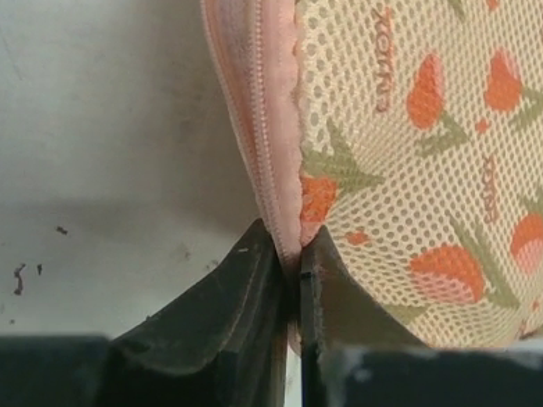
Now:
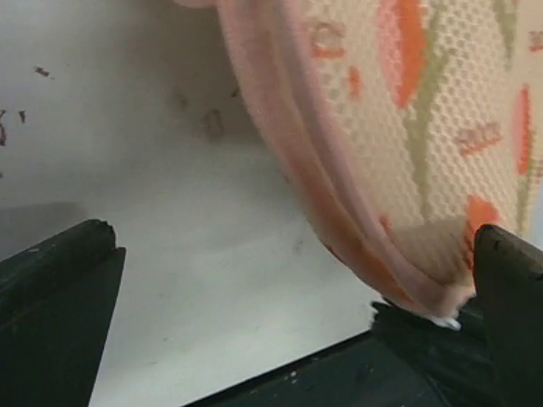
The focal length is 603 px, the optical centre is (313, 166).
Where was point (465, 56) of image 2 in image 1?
moved
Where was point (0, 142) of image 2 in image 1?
[17, 292]
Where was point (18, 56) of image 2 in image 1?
[43, 217]
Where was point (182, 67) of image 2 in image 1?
[188, 223]
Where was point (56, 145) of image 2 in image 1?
[66, 294]
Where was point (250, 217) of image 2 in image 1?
hidden
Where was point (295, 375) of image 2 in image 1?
out of view
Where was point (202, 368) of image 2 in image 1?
out of view
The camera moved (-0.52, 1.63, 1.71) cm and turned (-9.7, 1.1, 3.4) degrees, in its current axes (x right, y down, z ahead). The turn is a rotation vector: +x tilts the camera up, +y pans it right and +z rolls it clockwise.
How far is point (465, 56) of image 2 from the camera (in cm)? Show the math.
Match in image 1: it moved, so can't triangulate
Depth: about 15.0 cm
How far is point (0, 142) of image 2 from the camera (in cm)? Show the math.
Match in image 1: (17, 292)
Lens distortion: small
With the camera's turn undone = (17, 292) rotated by (9.7, -1.1, -3.4) degrees = (14, 206)
Parallax in y = 206 - 142 = 64 px
Pixels from centre = 206 - 166 = 40 px
Depth = (focal length * move down - pixels from centre * move ahead) / parallax = (603 * 1.63 - 40 * 1.71) / 64 = (982.89 - 68.4) / 64 = 914.49 / 64 = 14.3 cm
